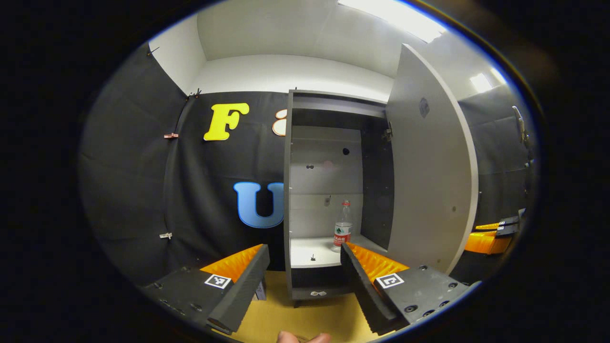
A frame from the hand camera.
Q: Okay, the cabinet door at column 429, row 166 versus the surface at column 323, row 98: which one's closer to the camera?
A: the cabinet door at column 429, row 166
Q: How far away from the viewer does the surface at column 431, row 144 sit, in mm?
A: Maybe 281 mm.
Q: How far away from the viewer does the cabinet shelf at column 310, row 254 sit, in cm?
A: Close to 46.1 cm.
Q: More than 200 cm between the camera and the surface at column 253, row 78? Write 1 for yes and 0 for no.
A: 0
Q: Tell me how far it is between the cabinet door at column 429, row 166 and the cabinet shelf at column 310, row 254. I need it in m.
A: Estimated: 0.482 m.
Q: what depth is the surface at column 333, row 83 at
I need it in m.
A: I'd estimate 1.065 m.
